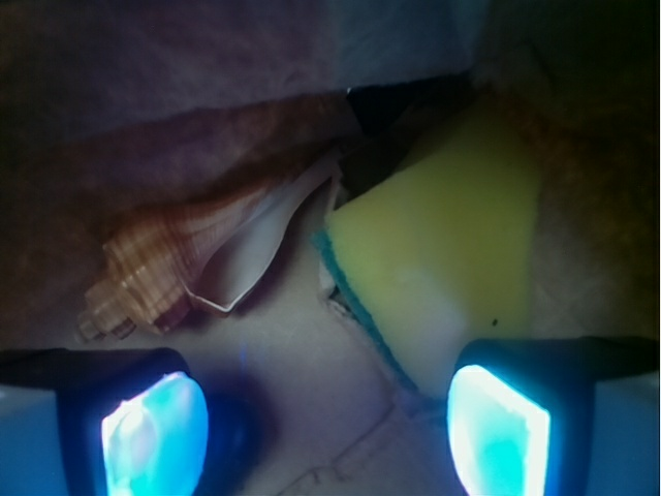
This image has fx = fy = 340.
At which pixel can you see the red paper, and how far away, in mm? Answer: not in this picture
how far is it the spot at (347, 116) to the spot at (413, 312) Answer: 62 mm
